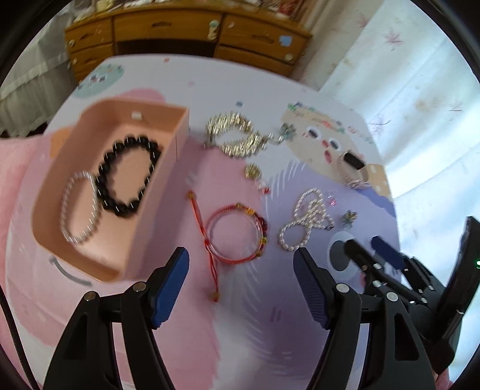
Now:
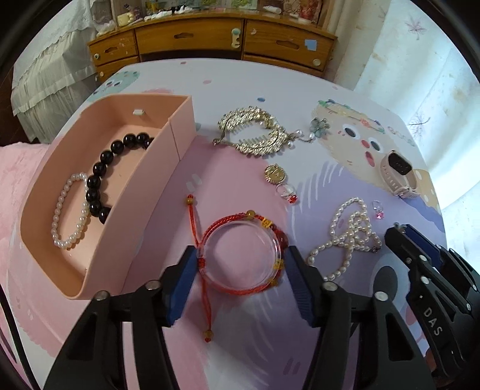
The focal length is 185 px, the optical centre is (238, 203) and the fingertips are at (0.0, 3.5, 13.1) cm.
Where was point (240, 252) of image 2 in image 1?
[232, 232]
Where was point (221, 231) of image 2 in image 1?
[217, 218]
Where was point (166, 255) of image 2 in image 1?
[176, 239]
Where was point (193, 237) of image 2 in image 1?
[197, 223]
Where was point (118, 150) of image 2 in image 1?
[120, 150]
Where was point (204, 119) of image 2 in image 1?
[193, 122]
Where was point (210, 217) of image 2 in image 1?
[207, 207]
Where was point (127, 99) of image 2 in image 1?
[127, 104]
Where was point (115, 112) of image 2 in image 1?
[113, 114]
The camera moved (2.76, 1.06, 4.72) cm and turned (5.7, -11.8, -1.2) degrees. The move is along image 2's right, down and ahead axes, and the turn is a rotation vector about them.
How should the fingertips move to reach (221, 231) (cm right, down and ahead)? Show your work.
Same point in image 1: (217, 218)
Lens distortion: small
Without the rotation = (217, 218) rotated by (-5.7, 11.8, 1.2) degrees = (255, 237)
Disparity in x = 255 - 221 = 34 px
Pixels from centre = 255 - 238 = 17 px
Depth = (focal length * move right - pixels from centre * move ahead) / disparity = (185 * 2.76 - 17 * 4.72) / 34 = (510.6 - 80.24) / 34 = 430.36 / 34 = 12.7 cm
Right of the camera = (x - centre x) * depth / focal length = (221 - 238) * 12.7 / 185 = -1.2 cm
Down from the camera = (y - centre y) * depth / focal length = (231 - 203) * 12.7 / 185 = 1.9 cm
From the fingertips = (right, down, depth) - fingertips = (-1.2, 1.9, 12.7) - (0.0, 3.5, 13.1) = (-1.2, -1.6, -0.4) cm
Would closing now pinch that exact spot? maybe
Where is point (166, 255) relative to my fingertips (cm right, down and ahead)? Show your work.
Same point in image 1: (176, 239)
Lens distortion: small
Without the rotation = (176, 239) rotated by (-5.7, 11.8, 1.2) degrees = (214, 256)
Disparity in x = 214 - 166 = 48 px
Pixels from centre = 214 - 238 = -24 px
Depth = (focal length * move right - pixels from centre * move ahead) / disparity = (185 * 2.76 - (-24) * 4.72) / 48 = (510.6 - (-113.28)) / 48 = 623.88 / 48 = 13.0 cm
Right of the camera ≈ -5.6 cm
Down from the camera ≈ 4.0 cm
From the fingertips = (right, down, depth) - fingertips = (-5.6, 4.0, 13.0) - (0.0, 3.5, 13.1) = (-5.6, 0.5, -0.1) cm
Would closing now pinch that exact spot? no
